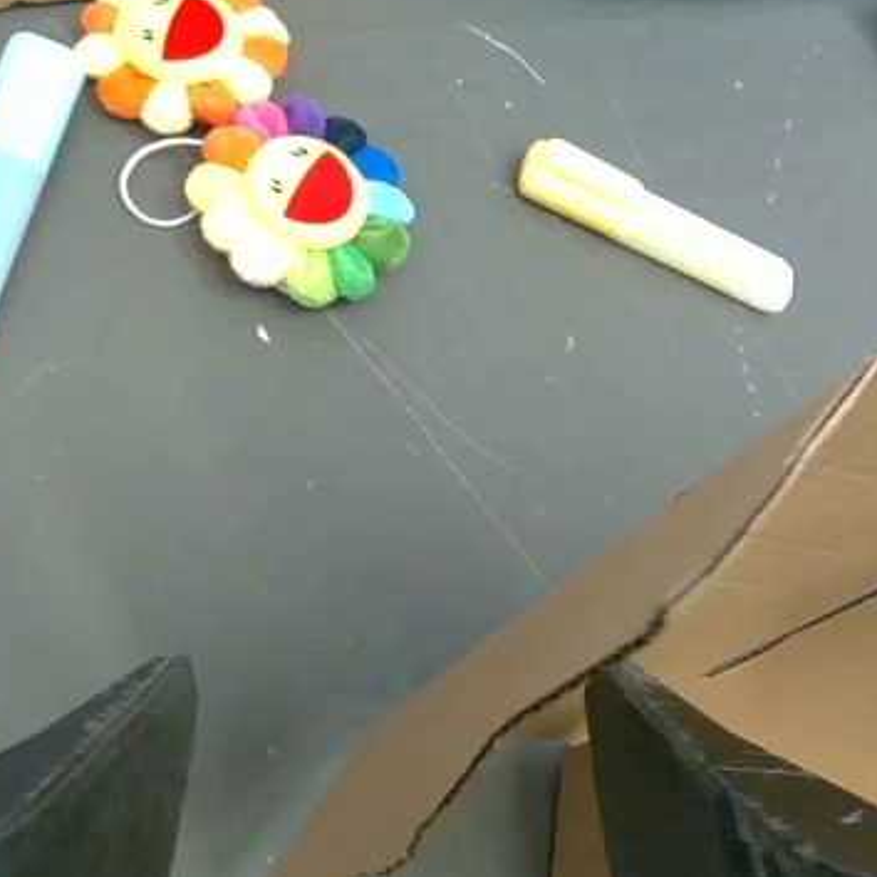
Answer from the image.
The yellow highlighter is approximately 2.2 cm in width.
Measured from the camera, the yellow highlighter is 35.4 cm away.
The image puts the paper box at 826,598 at a depth of 17.9 cm.
